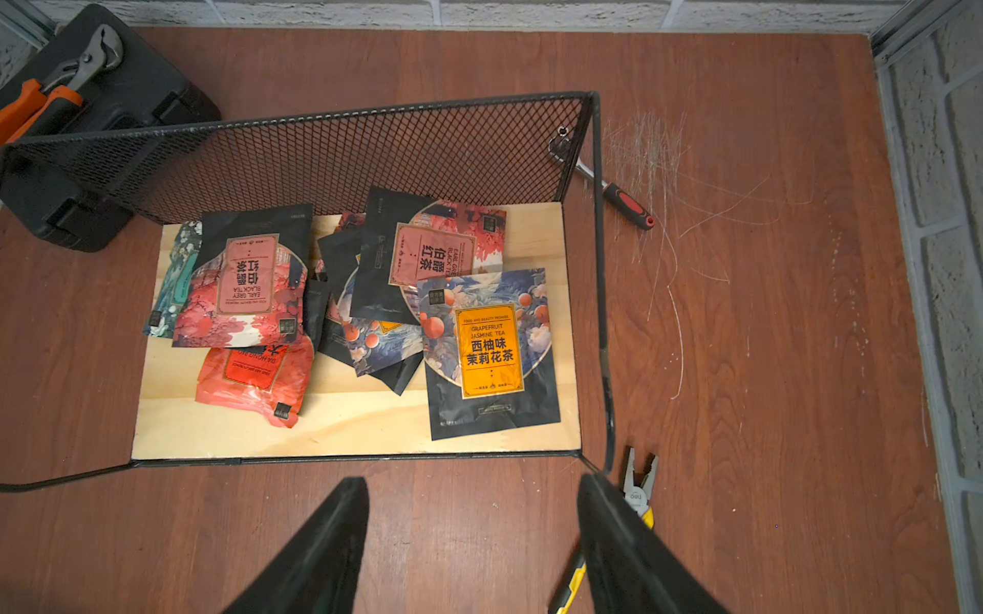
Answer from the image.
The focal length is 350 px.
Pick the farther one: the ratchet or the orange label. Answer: The ratchet.
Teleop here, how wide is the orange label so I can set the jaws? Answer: Roughly 37 millimetres.
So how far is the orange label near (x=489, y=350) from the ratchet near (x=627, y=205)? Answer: Roughly 274 millimetres.
